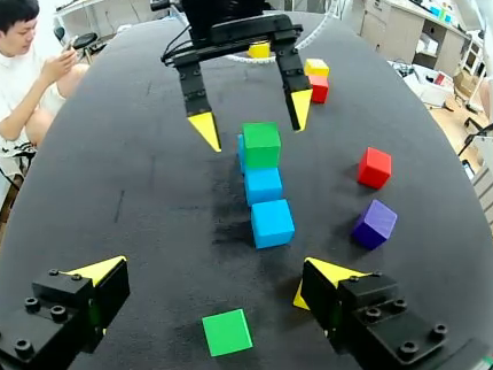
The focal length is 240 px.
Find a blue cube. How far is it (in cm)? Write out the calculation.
Position in the image: (273, 224)
Edges: (252, 226), (292, 220)
Size in pixels = √((292 - 252)² + (226 - 220)²) = 40 px
Actual size ≈ 3.4 cm
Depth = focal length × actual size / size in pixels = 240 × 3.4 / 40 = 20.4 cm
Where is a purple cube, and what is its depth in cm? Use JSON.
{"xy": [375, 225], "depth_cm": 17.5}
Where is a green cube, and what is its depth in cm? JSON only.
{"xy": [227, 329], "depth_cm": 14.5}
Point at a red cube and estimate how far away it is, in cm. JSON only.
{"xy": [375, 168], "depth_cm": 21.1}
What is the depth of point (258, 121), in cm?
30.5
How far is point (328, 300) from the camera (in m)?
0.074
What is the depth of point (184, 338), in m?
0.164
